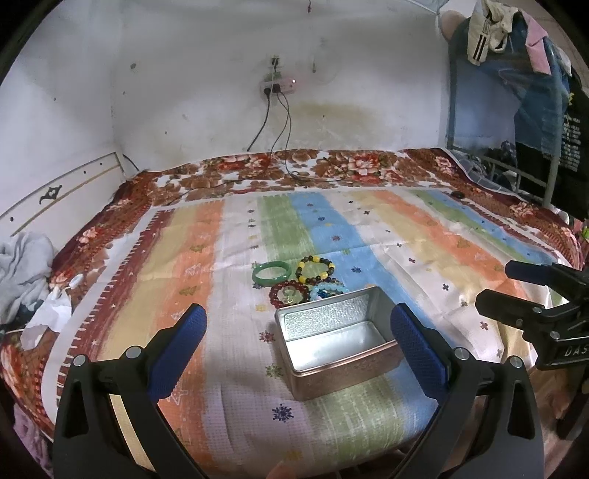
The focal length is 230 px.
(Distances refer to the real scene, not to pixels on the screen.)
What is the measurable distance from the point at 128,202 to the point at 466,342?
1188 mm

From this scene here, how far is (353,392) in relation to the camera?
0.727 ft

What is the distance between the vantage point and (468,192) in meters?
0.923

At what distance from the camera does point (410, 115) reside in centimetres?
116.0

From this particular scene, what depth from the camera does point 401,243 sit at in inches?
20.33

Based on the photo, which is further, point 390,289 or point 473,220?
point 473,220

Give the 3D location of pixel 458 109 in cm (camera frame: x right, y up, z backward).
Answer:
(113.5, 94.7, -109.6)

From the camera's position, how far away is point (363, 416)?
7.54 inches

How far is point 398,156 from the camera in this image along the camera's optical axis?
44.35 inches

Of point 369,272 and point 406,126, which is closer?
point 369,272

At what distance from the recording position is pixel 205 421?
178mm

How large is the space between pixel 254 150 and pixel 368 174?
62.0cm

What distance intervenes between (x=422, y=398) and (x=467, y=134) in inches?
70.67

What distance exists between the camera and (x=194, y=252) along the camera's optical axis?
1.587ft

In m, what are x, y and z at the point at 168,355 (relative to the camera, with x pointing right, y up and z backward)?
(-0.050, -0.043, -0.069)

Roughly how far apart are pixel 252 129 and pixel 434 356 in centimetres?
125.3

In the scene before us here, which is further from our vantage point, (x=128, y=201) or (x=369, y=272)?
(x=128, y=201)

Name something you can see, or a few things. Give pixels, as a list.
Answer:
- light blue bead bracelet [328,288]
- rack [534,92]
- green bangle [271,273]
- dark red bead bracelet [289,294]
- yellow-and-dark bead bracelet [316,270]
